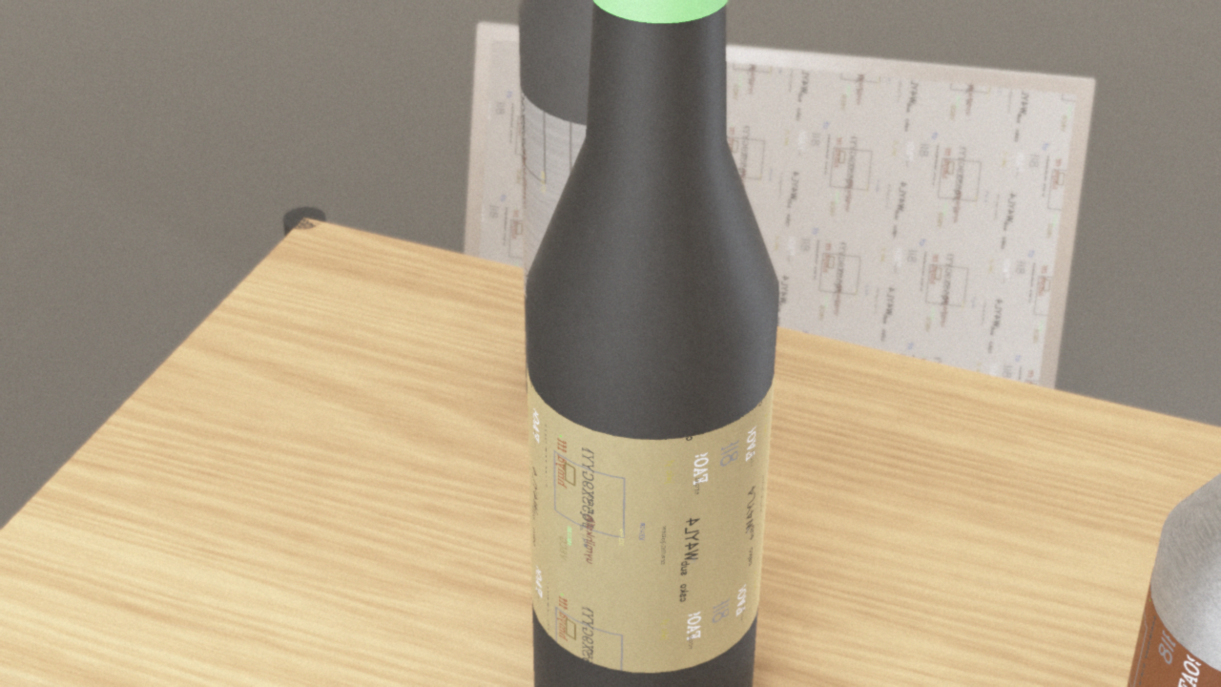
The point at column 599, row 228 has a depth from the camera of 45 cm.
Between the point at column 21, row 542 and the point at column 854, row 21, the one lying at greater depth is the point at column 854, row 21.
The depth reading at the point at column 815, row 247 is 114 cm.
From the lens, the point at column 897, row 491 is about 63 cm away.
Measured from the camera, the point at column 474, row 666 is 57 cm away.
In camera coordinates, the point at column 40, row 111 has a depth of 148 cm.
